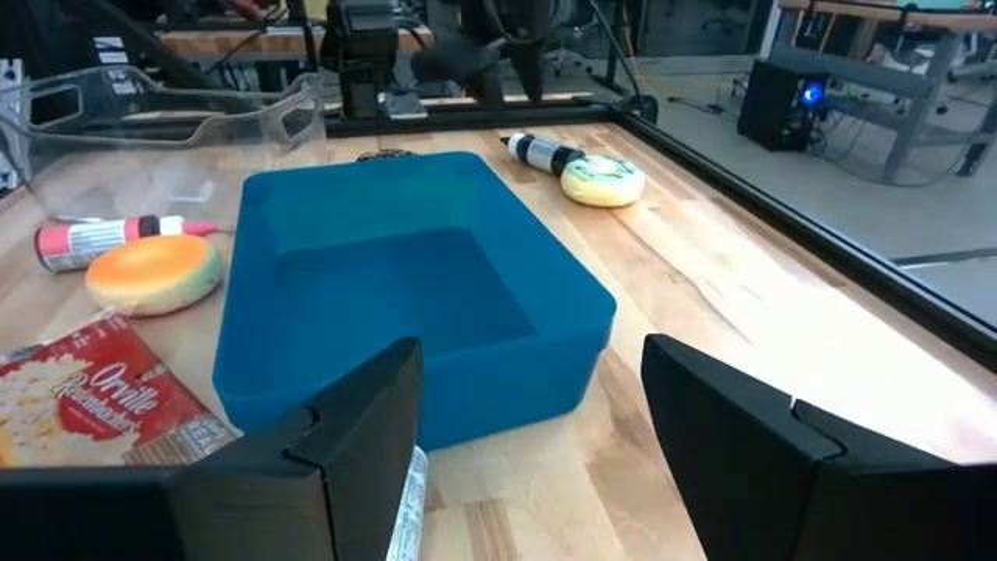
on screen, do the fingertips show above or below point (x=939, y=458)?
above

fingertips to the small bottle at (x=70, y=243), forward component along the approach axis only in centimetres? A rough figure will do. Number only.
26

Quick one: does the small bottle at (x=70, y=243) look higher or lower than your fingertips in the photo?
higher

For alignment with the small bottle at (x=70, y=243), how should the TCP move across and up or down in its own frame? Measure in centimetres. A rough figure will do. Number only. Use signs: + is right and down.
[-33, 5]

